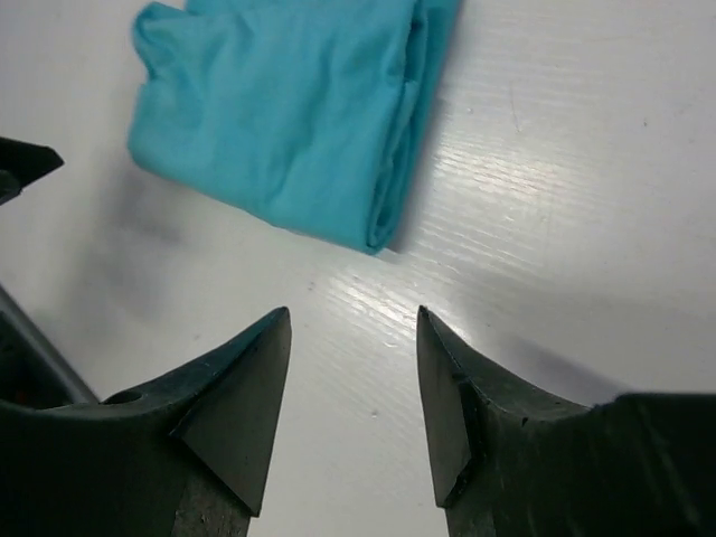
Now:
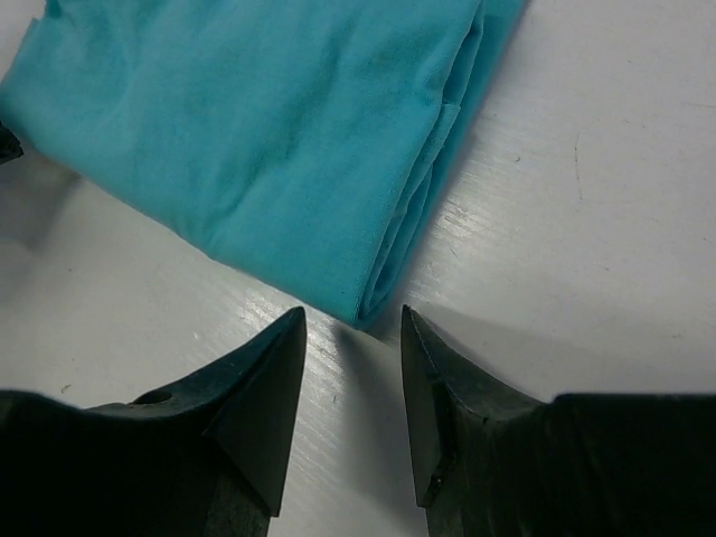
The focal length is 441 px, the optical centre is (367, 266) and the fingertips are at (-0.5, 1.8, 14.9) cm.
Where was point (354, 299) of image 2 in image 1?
[361, 233]
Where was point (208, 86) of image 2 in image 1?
[252, 105]
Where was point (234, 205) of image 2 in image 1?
[281, 184]
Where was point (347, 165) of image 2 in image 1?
[345, 141]
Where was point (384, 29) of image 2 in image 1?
[354, 40]
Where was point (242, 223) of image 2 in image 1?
[287, 196]
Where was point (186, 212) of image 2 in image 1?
[252, 196]
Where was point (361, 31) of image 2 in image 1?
[340, 45]
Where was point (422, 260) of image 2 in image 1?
[414, 199]
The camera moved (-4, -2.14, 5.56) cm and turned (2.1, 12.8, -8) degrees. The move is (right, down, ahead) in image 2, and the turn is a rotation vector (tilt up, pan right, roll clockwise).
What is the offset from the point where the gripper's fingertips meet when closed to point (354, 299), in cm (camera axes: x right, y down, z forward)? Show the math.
Same point in image 1: (361, 233)
Lens distortion: small
With the camera's turn undone = (361, 233) rotated by (-2.1, -12.8, 8) degrees = (265, 241)
Shift in x = 265 - 354 = -89 px
Pixels from centre = 265 - 367 = -102 px
Depth = (focal length × move right - pixels from centre × move ahead) / shift = (441 × (-4) - (-102) × 5.56) / (-89) = (-1764 - (-567.12)) / (-89) = -1196.88 / (-89) = 13.4 cm
Right of the camera = (x - centre x) × depth / focal length = (354 - 367) × 13.4 / 441 = -0.4 cm
Down from the camera = (y - centre y) × depth / focal length = (299 - 266) × 13.4 / 441 = 1.0 cm
Offset = (right, down, depth) - fingertips = (-0.4, 1.0, 13.4) - (-0.5, 1.8, 14.9) = (0.1, -0.8, -1.5) cm
Between the fingers? maybe
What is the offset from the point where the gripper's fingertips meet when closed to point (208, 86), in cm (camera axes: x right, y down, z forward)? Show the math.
Same point in image 1: (252, 105)
Lens distortion: small
With the camera's turn undone = (252, 105) rotated by (-2.1, -12.8, 8) degrees = (166, 88)
Shift in x = 166 - 208 = -42 px
Pixels from centre = 166 - 367 = -201 px
Depth = (focal length × move right - pixels from centre × move ahead) / shift = (441 × (-4) - (-201) × 5.56) / (-42) = (-1764 - (-1117.56)) / (-42) = -646.44 / (-42) = 15.4 cm
Right of the camera = (x - centre x) × depth / focal length = (208 - 367) × 15.4 / 441 = -5.6 cm
Down from the camera = (y - centre y) × depth / focal length = (86 - 266) × 15.4 / 441 = -6.3 cm
Offset = (right, down, depth) - fingertips = (-5.6, -6.3, 15.4) - (-0.5, 1.8, 14.9) = (-5.1, -8.1, 0.5) cm
Between the fingers? no
